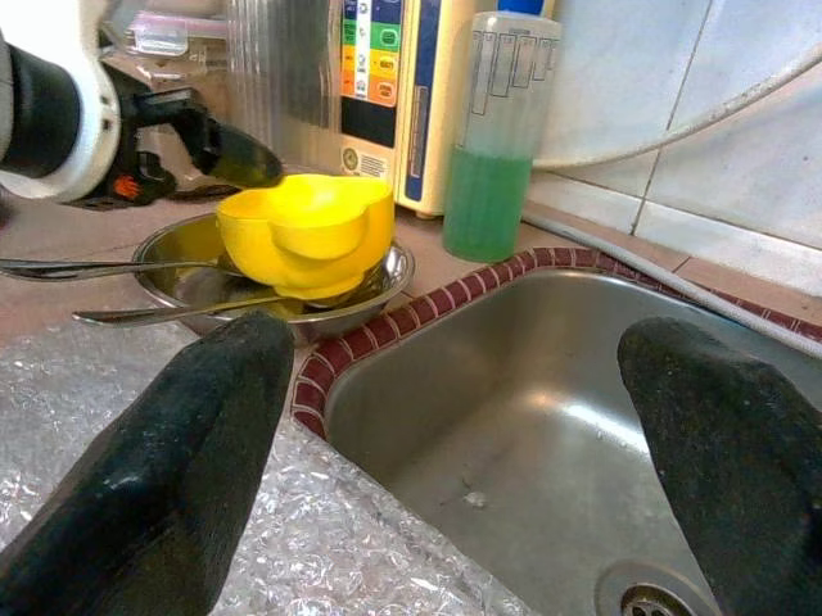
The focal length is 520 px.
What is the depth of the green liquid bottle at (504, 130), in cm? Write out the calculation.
True span ≈ 5.5 cm
Endpoints: (463, 123), (539, 136)
Apparent span = sqrt((539 - 463)^2 + (136 - 123)^2) = 77 px
Depth = focal length * true span / apparent span = 520 * 5.5 / 77 = 37.1 cm
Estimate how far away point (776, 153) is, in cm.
40.7
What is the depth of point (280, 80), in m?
0.423
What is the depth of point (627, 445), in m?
0.448
